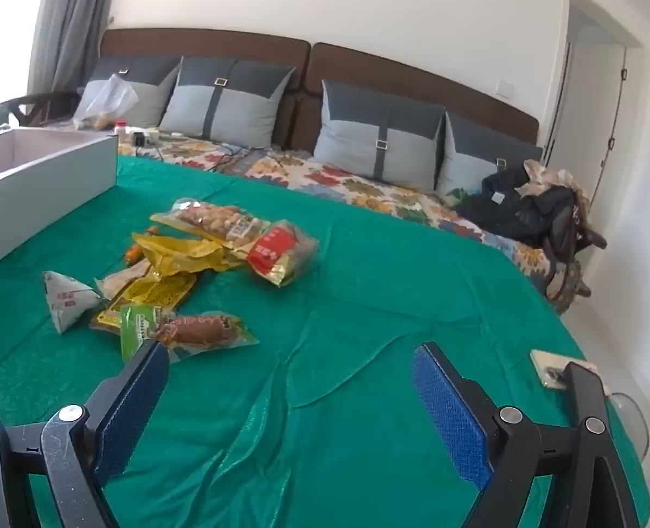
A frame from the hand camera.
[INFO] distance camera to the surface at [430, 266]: 21.7 inches
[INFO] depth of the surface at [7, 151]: 17.2 inches
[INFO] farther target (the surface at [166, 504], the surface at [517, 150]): the surface at [517, 150]
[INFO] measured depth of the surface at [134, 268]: 12.5 inches
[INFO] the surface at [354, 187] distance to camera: 47.0 inches
